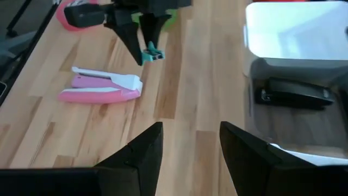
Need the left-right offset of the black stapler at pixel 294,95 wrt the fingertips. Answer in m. 0.19 metres to the right
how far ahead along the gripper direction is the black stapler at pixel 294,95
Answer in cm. 19 centimetres
